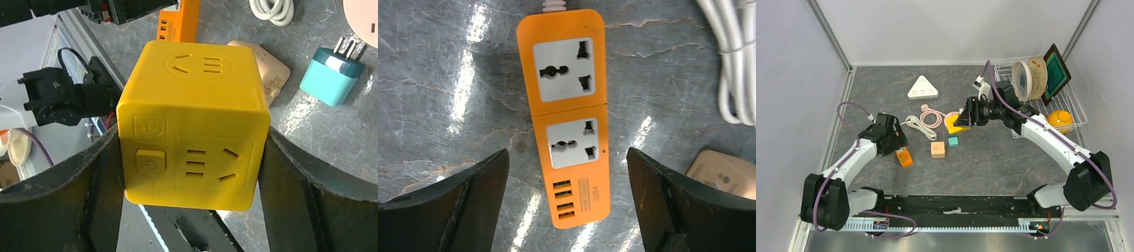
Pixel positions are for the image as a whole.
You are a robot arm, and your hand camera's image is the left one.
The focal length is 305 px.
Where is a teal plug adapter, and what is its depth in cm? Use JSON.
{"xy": [331, 77], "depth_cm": 27.7}
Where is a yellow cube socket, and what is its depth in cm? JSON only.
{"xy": [193, 121], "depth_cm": 11.5}
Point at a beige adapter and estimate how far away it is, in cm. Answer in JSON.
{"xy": [270, 70], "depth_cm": 29.9}
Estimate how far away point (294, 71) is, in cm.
32.9
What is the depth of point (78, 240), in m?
0.083
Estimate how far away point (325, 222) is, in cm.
6.4
